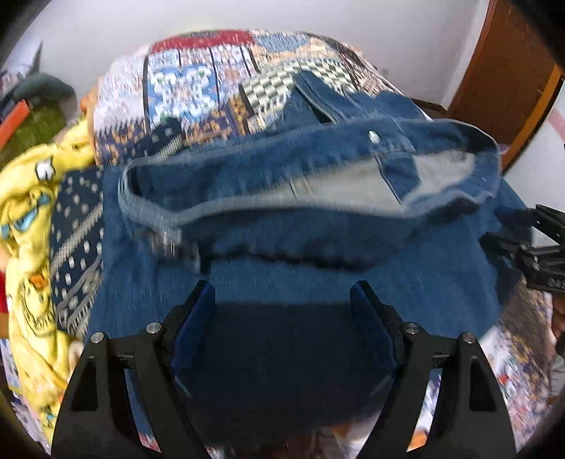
Work out which of the surface at (x=397, y=298) and the surface at (x=344, y=99) is closer to the camera.
The surface at (x=397, y=298) sits closer.
The surface at (x=315, y=54) is it farther from camera than the surface at (x=282, y=246)? Yes or no?
yes
Estimate how far from the lens the surface at (x=414, y=72) is.
Close to 1166 mm.
Say the depth of the surface at (x=368, y=302).
Maybe 92 mm.
Estimate, in the real 3D scene, the distance from the surface at (x=282, y=167) to the surface at (x=315, y=54).
Close to 338 mm.
How far back from the lens is the surface at (x=282, y=167)?
Depth: 152 mm.
